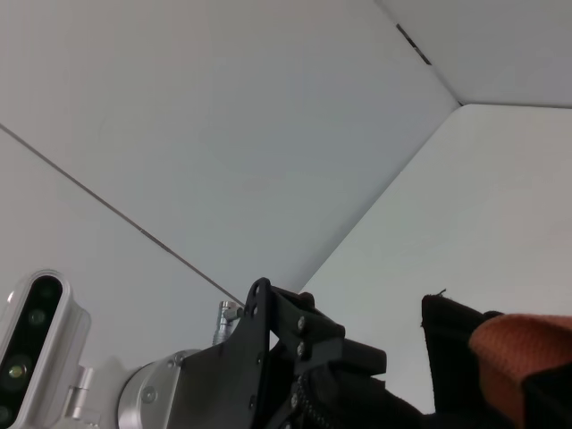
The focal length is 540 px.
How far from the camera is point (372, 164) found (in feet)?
2.402

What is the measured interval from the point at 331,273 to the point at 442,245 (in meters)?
0.176

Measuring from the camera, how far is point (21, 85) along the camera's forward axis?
56.5 centimetres

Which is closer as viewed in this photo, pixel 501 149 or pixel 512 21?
pixel 512 21

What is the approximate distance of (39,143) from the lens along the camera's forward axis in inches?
22.98

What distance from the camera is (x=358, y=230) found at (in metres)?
0.714

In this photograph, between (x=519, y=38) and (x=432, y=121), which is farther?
(x=432, y=121)

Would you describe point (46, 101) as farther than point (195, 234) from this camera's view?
No

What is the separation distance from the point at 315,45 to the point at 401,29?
4.57 inches

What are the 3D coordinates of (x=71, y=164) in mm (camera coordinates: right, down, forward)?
(-243, -57, 599)

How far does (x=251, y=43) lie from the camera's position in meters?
0.640

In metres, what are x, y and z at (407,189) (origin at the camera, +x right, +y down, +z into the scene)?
(0.146, -0.033, 0.689)

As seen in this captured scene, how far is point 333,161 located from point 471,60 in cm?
20.4

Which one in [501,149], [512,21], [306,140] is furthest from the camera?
[306,140]

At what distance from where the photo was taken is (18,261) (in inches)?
23.74

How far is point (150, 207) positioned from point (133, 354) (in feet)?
0.614

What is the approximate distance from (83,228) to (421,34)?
46.4cm

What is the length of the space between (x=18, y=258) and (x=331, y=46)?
1.444ft

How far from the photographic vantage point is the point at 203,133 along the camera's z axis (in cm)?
64.4

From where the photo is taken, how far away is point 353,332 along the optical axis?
586 millimetres

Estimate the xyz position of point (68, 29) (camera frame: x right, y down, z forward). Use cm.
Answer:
(-23.3, -19.4, 56.9)

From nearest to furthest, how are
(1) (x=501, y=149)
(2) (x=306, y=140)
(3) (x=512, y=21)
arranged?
(3) (x=512, y=21), (1) (x=501, y=149), (2) (x=306, y=140)

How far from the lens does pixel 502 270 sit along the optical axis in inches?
18.95
